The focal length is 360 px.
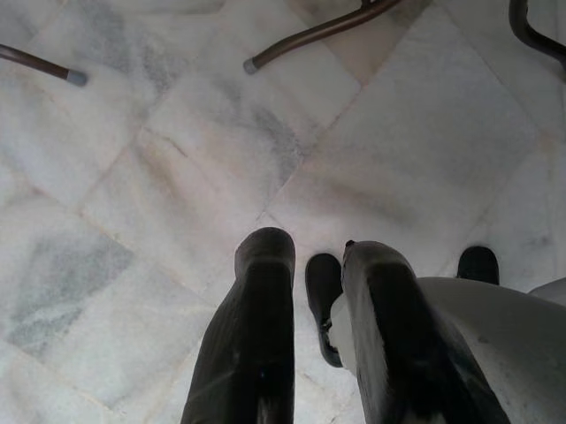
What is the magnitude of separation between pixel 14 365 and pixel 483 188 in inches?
35.70

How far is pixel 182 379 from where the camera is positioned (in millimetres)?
661

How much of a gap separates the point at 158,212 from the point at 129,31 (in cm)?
35.4

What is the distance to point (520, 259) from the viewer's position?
0.671 metres

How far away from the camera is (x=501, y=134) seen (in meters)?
0.679

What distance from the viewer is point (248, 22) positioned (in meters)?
0.696

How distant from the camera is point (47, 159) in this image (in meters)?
0.670

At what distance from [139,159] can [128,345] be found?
1.113 feet

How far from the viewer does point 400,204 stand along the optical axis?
2.206 ft

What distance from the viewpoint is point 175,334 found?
2.163 ft

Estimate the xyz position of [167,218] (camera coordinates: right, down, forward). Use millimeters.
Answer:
(-215, 11, 666)

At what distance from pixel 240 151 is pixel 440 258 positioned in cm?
41.7

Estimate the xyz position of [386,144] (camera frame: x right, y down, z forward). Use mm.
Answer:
(188, -126, 678)

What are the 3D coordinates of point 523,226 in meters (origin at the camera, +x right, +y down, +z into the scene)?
(0.440, 0.026, 0.672)

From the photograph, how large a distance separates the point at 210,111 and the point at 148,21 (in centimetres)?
21.7

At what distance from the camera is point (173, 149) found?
0.674 m

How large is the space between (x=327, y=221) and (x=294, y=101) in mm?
234

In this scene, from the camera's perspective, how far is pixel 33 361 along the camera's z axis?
0.655 meters
